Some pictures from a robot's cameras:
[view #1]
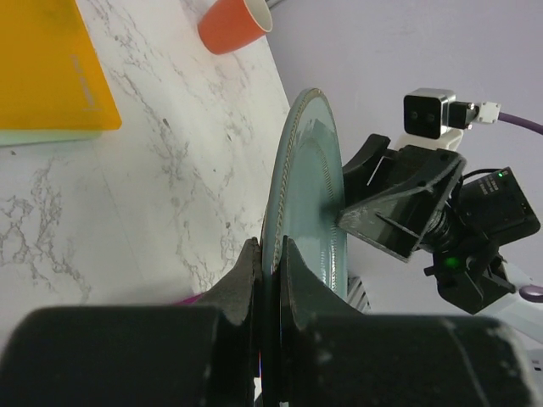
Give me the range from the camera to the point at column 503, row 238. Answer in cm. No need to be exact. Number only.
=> 33
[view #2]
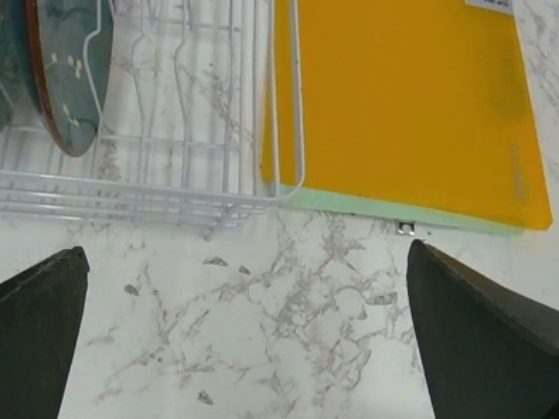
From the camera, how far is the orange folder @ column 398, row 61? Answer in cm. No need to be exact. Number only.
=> 49
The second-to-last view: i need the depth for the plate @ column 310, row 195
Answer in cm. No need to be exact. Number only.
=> 21
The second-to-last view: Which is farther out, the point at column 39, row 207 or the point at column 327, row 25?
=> point at column 327, row 25
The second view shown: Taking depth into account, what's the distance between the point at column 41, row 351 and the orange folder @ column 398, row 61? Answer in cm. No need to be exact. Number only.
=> 43
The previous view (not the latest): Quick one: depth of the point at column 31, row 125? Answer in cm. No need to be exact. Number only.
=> 27
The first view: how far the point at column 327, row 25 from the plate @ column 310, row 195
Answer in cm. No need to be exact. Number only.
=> 69
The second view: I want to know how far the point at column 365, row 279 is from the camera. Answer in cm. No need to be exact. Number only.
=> 42
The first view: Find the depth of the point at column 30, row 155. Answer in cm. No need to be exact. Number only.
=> 28
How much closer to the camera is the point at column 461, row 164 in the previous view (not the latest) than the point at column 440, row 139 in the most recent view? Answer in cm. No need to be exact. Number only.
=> 19
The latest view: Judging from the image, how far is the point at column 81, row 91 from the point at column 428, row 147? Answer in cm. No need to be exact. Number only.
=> 27
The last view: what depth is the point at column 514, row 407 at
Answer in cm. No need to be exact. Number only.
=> 9
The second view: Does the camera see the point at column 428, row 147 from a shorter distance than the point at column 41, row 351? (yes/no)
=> no
